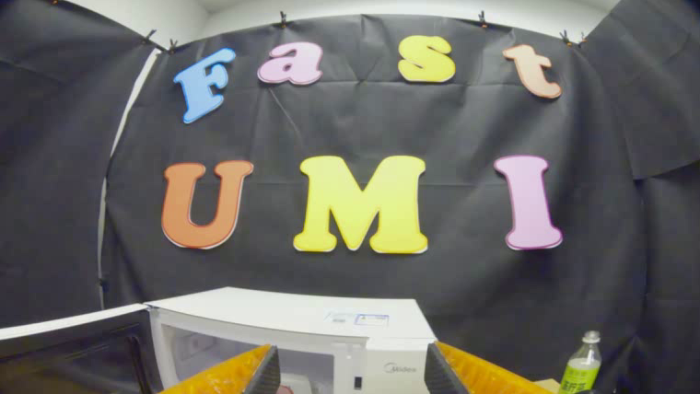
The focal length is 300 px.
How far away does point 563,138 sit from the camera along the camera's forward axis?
2.248 ft

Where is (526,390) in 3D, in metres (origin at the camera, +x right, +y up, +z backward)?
(0.066, -0.076, -0.069)

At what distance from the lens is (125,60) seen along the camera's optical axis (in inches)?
30.80

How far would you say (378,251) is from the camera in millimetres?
695

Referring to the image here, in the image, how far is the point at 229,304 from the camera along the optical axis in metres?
0.43

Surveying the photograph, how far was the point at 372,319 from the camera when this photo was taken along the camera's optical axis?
1.204ft

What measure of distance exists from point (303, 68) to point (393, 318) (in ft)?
2.89

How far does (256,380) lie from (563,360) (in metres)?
0.84

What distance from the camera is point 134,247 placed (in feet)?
2.23

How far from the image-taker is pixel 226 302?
1.443ft

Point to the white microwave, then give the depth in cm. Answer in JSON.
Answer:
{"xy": [384, 328], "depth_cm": 32.1}

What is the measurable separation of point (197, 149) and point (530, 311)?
3.459 feet

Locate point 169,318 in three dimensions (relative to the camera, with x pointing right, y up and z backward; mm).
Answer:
(-258, -186, -326)

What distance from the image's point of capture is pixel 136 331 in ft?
0.98

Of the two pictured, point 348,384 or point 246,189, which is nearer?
point 348,384

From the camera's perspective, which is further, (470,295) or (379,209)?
(379,209)

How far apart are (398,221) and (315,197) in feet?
0.73

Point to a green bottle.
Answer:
(582, 365)
